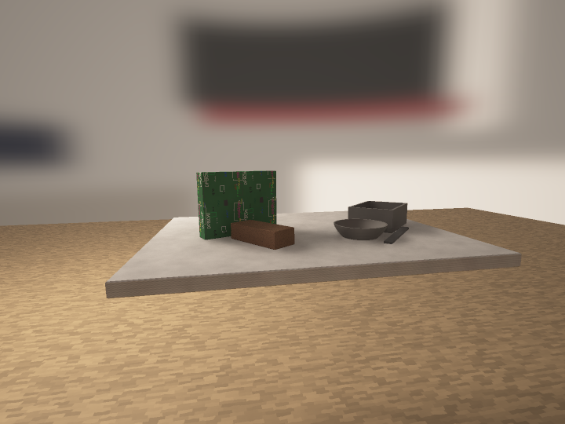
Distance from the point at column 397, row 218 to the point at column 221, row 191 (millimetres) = 496
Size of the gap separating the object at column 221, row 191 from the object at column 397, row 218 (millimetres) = 209
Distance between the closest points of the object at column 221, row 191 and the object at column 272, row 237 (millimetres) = 12
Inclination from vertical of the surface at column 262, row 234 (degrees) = 1
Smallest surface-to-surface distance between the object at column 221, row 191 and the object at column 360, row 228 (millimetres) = 171
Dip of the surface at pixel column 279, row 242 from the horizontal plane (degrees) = 90
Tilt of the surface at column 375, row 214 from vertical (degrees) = 0
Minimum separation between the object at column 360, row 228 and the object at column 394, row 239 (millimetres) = 17
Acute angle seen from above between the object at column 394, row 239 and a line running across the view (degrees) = 57
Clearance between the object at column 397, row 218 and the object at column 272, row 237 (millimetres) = 240
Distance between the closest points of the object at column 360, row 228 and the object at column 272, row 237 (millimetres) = 123
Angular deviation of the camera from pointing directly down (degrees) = 81
